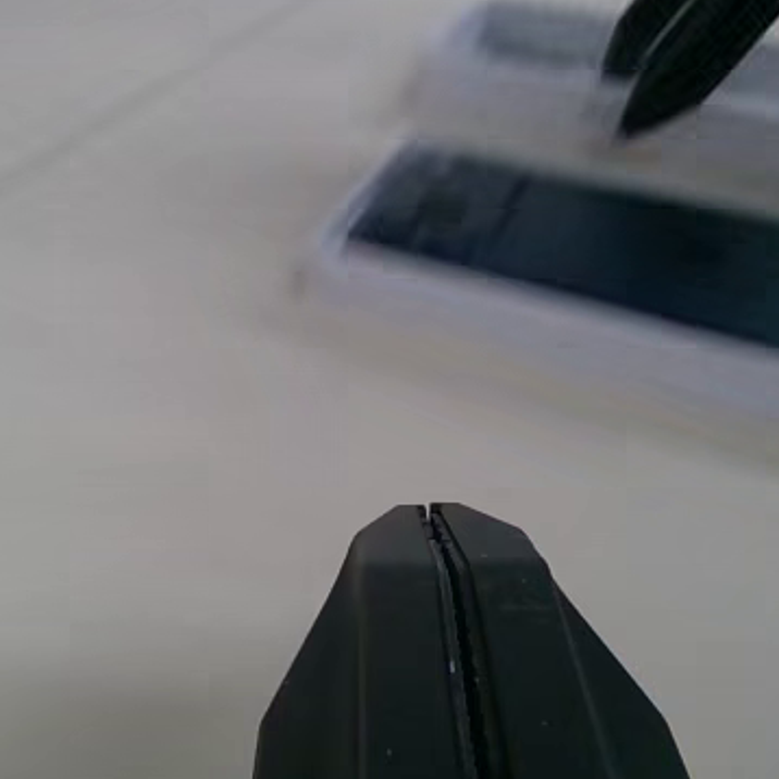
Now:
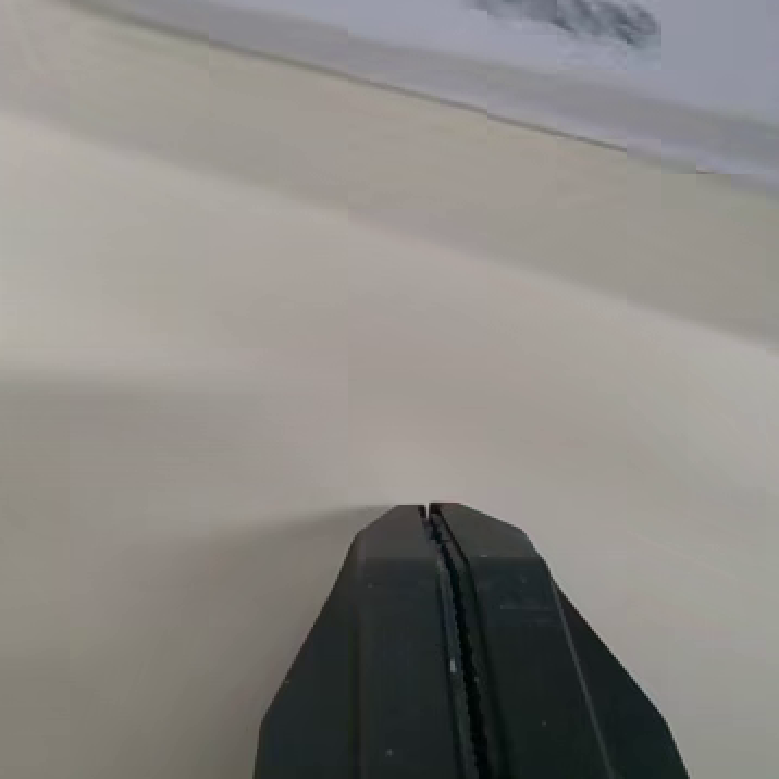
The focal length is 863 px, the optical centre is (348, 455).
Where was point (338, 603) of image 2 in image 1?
on the gripper
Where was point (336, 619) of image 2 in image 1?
on the gripper
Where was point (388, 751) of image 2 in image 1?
on the gripper
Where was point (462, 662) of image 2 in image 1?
on the gripper
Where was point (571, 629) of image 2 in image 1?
on the gripper
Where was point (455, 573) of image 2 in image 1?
on the gripper
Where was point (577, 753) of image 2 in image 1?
on the gripper
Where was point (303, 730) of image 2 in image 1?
on the gripper
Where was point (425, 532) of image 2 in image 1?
on the gripper
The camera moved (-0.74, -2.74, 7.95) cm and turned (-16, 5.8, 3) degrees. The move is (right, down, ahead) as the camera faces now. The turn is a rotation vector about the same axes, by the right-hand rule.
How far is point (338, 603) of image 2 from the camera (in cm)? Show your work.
In image 1: it moves with the camera, so can't triangulate
Depth ~ 7.4 cm
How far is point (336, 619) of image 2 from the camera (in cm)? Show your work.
In image 1: it moves with the camera, so can't triangulate
Depth ~ 7.3 cm
